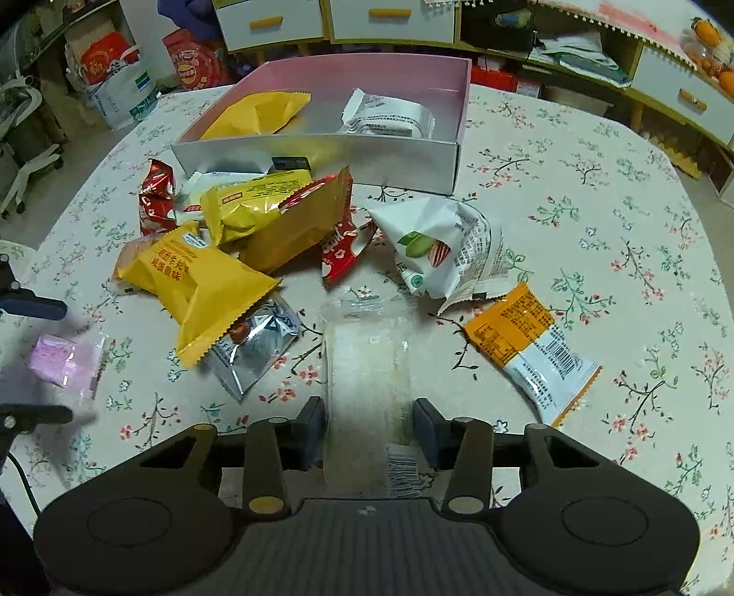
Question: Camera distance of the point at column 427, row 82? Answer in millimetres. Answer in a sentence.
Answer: In this image, the depth of the point at column 427, row 82 is roughly 313 mm.

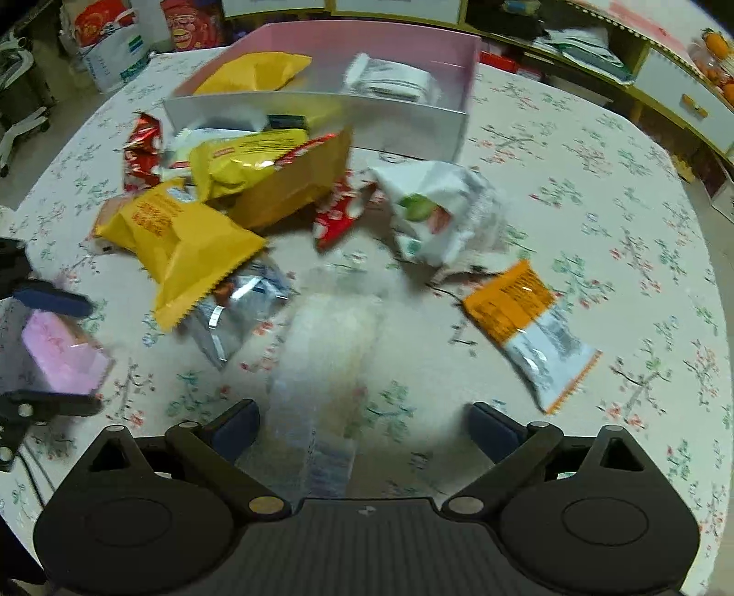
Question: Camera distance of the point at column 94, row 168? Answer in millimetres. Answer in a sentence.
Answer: In this image, the depth of the point at column 94, row 168 is roughly 244 mm.

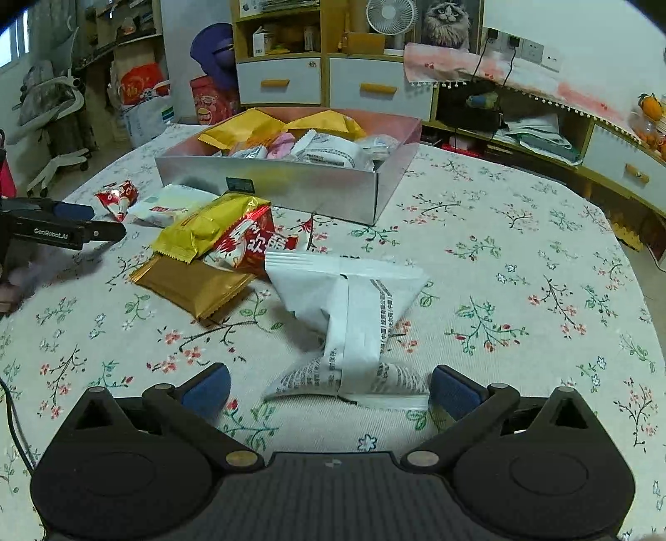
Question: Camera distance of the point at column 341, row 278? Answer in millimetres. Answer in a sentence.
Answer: In this image, the depth of the point at column 341, row 278 is roughly 135 mm.

